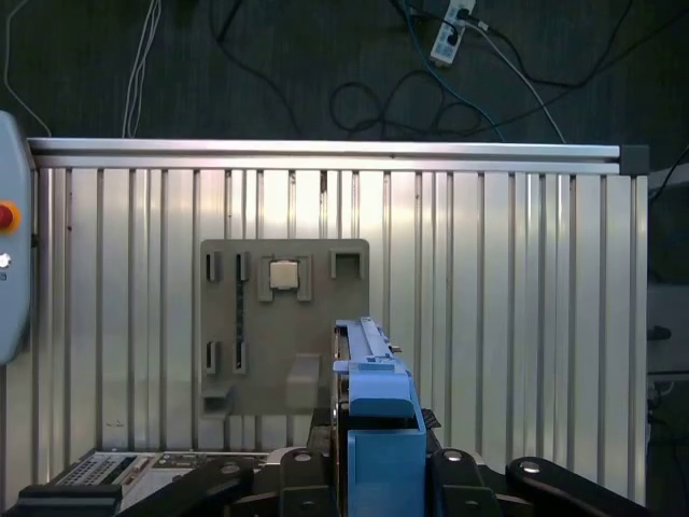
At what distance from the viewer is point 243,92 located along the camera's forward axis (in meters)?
1.378

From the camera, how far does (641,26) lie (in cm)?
140.1

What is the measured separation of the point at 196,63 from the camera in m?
1.376

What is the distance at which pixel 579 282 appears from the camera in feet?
1.786

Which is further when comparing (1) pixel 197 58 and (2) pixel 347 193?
(1) pixel 197 58

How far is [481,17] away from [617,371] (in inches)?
50.26

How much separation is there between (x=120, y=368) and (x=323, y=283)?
278 millimetres

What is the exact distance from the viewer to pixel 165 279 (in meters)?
0.534

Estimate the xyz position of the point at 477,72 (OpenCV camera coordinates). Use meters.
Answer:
(0.442, -0.631, 1.390)

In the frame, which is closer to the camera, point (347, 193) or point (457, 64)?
point (347, 193)

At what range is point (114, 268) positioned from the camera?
533 mm

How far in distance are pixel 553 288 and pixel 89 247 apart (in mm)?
591

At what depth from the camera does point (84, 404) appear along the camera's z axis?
1.746 feet

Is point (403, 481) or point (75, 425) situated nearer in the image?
point (403, 481)

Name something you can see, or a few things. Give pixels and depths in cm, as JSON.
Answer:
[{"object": "worktop", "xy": [484, 323], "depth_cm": 54.2}, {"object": "blue bracket", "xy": [378, 425], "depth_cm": 12.6}]

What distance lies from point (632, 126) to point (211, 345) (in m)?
1.529

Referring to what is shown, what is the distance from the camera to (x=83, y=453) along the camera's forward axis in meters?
0.530

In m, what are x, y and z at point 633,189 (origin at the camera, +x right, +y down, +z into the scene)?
(0.378, -0.099, 0.548)
